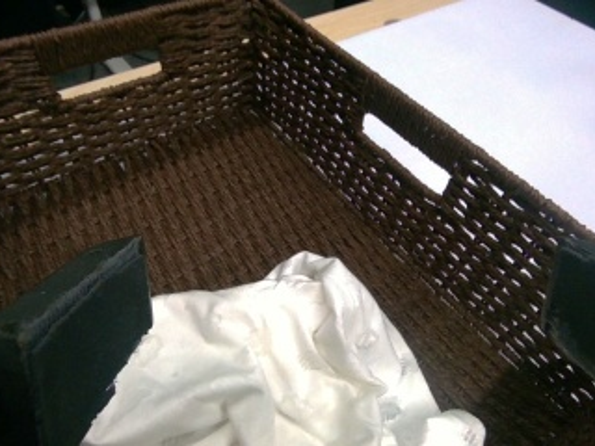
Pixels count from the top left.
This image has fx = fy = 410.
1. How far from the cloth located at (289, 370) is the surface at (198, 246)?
129 millimeters
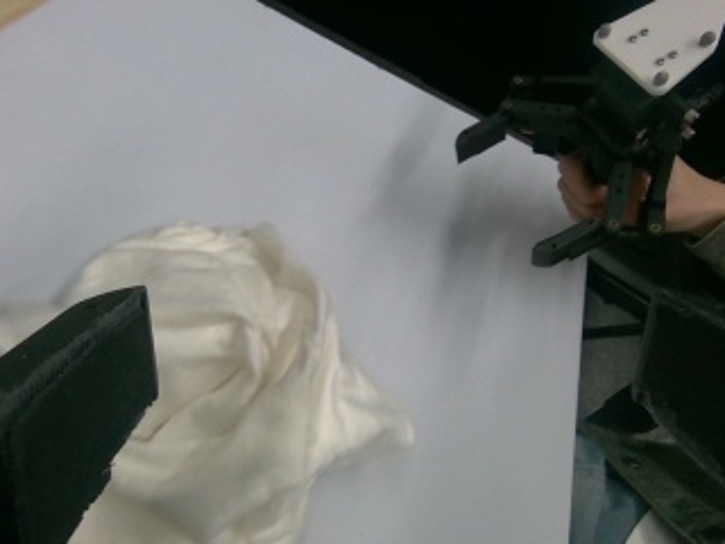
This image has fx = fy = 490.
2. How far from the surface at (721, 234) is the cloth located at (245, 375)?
359 millimeters
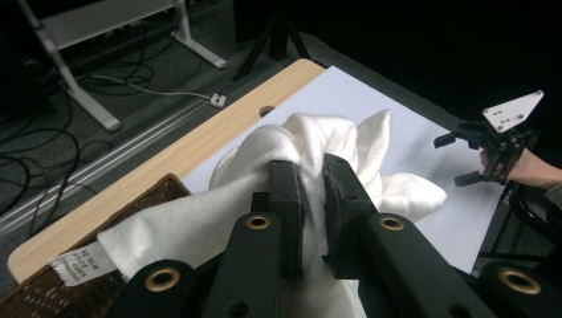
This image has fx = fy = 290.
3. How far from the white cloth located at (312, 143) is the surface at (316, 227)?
33 millimeters
